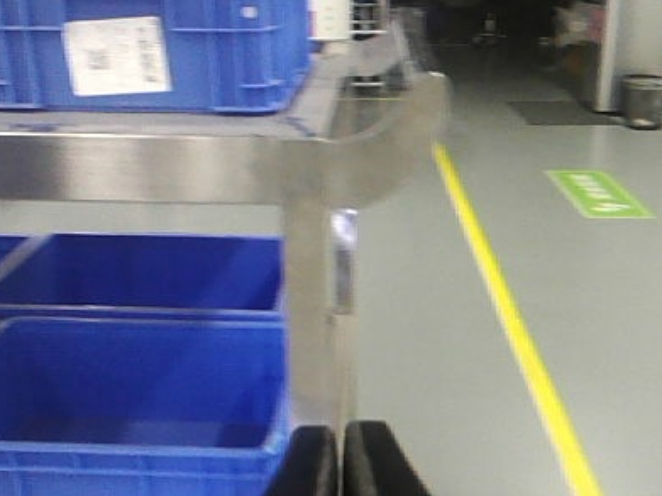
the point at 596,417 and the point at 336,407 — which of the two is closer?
the point at 336,407

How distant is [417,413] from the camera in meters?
1.946

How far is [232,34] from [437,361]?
1.501 m

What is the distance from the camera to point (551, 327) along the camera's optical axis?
94.14 inches

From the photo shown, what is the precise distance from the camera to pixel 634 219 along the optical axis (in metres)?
3.370

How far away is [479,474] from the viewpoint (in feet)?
5.631

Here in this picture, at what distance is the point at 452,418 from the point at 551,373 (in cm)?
36.0

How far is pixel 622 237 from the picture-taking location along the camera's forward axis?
313.8cm

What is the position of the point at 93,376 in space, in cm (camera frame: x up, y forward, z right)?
(-18.3, 118.6, -33.6)

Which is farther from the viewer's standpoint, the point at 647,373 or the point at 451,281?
the point at 451,281

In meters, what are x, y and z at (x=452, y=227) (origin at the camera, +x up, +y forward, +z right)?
(0.079, 3.261, 0.478)

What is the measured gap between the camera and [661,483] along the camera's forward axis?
1.692 metres

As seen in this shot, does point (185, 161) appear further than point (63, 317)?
No

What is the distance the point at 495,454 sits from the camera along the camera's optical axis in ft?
5.856

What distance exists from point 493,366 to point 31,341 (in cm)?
132.4

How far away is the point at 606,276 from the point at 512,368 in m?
0.789

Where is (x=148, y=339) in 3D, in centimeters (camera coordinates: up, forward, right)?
(-12.8, 116.5, -25.5)

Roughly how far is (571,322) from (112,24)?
6.207 ft

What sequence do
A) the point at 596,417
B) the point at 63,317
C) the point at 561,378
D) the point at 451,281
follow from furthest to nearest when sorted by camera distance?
the point at 451,281, the point at 561,378, the point at 596,417, the point at 63,317

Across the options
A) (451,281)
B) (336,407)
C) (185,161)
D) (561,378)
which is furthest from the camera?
(451,281)

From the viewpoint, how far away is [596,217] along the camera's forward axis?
3392mm

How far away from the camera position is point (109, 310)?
3.945ft

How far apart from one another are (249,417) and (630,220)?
254.5cm
